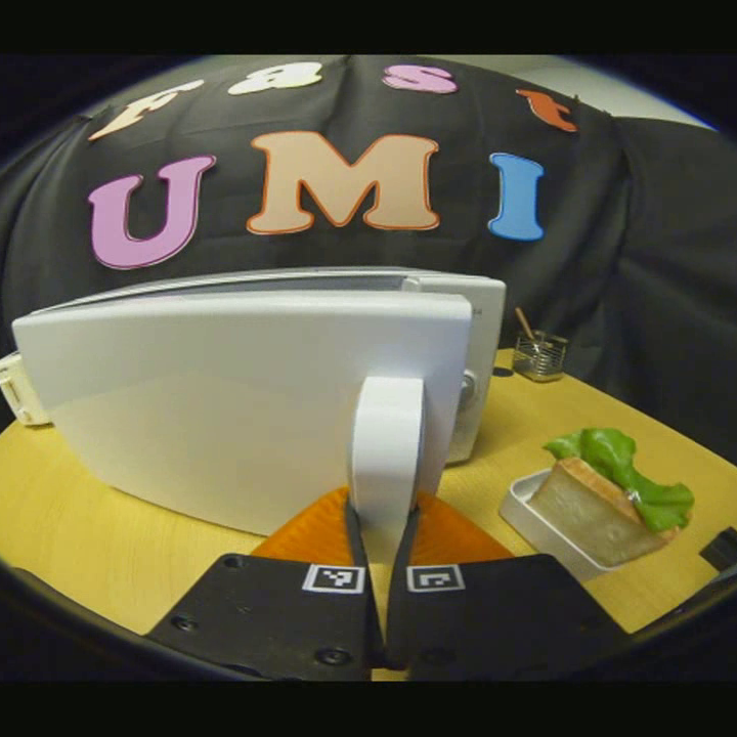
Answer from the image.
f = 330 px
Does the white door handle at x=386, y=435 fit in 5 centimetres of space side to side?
Yes.
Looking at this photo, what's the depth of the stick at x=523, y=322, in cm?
About 62.1 centimetres.
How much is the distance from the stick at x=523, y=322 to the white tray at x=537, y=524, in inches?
About 20.4 inches.
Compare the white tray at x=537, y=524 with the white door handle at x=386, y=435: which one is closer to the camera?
The white door handle.
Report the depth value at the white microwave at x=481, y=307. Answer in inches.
About 9.9 inches.
